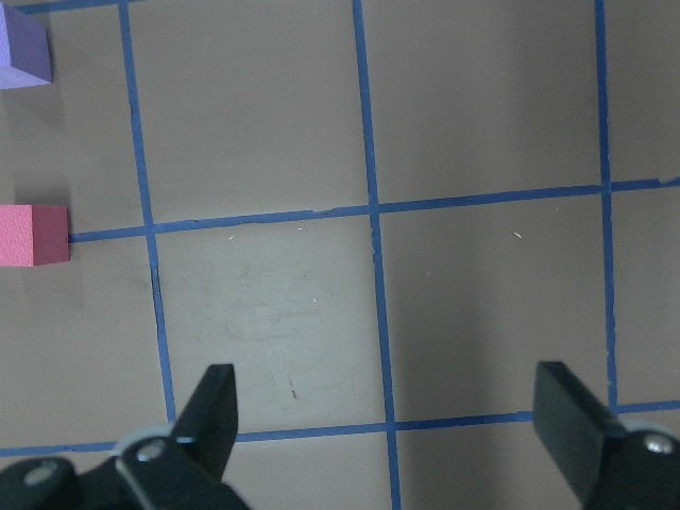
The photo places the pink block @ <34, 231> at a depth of 19 inches.
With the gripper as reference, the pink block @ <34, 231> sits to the left.
